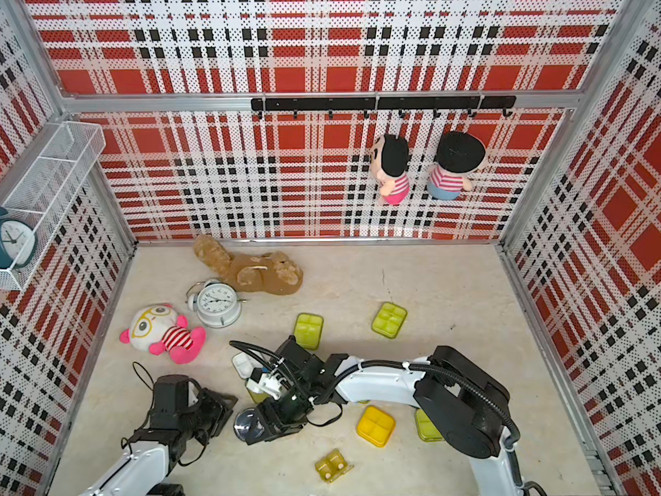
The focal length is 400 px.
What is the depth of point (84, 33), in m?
0.82
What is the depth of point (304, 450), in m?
0.84
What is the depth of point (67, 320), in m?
0.96
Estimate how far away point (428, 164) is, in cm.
108.4
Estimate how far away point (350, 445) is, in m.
0.86
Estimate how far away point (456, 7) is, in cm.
78.4
